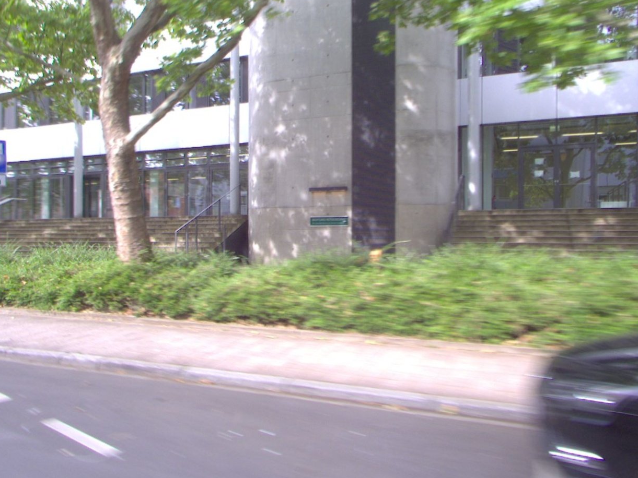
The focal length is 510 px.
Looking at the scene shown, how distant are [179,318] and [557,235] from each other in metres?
9.67

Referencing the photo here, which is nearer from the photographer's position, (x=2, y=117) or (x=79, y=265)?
(x=79, y=265)

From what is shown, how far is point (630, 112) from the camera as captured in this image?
17196mm

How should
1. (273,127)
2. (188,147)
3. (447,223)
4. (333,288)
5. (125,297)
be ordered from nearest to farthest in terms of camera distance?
(333,288)
(125,297)
(447,223)
(273,127)
(188,147)

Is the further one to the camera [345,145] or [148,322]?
[345,145]

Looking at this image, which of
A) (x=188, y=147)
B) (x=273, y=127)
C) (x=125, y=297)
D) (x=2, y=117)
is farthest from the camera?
(x=2, y=117)

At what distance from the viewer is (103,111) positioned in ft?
30.9

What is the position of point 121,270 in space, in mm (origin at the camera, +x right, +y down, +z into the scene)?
(-3561, 535, 9225)

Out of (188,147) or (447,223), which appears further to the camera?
(188,147)

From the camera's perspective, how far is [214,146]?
924 inches

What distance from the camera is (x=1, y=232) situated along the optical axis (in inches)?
816

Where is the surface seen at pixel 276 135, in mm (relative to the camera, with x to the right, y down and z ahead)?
(-1378, -3221, 16643)

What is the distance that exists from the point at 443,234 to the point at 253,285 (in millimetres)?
8392

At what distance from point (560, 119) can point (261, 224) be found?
1105 cm

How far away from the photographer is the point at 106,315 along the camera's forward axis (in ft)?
29.2

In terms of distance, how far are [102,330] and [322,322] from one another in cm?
357

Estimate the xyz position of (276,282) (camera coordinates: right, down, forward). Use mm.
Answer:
(-706, 681, 8410)

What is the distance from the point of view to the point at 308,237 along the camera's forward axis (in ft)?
53.4

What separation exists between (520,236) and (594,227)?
1.80 metres

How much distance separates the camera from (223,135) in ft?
75.3

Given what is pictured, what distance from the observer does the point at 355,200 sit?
15701mm

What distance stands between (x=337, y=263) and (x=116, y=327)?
12.6 ft

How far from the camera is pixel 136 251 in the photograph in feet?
31.7
